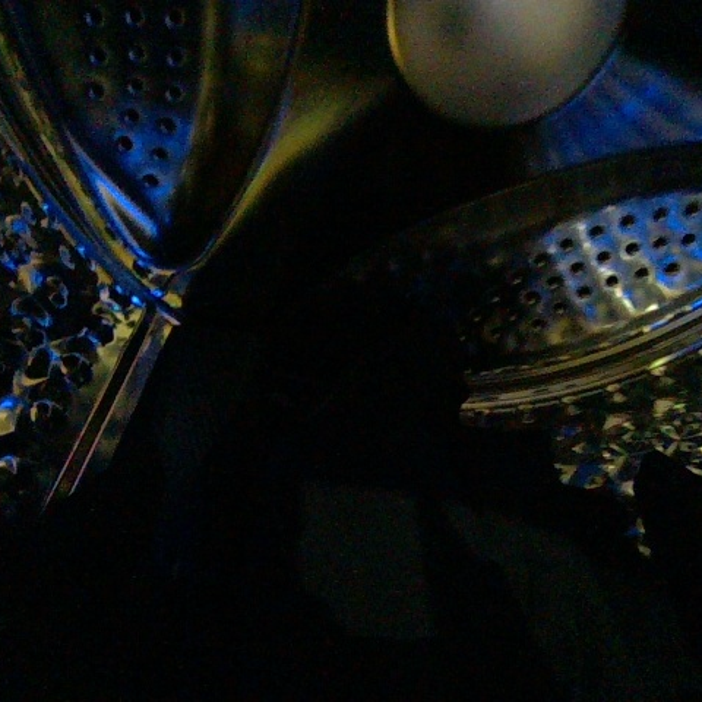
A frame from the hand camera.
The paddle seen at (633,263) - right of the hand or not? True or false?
True
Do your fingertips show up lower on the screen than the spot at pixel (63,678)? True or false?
False
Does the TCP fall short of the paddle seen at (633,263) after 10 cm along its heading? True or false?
True
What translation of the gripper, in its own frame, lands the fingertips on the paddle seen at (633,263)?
17.6 cm right / 6.4 cm down / 26.8 cm forward
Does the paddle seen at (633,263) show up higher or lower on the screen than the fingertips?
Higher
